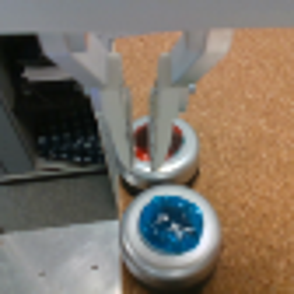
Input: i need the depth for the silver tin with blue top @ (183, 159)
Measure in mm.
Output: ~277 millimeters
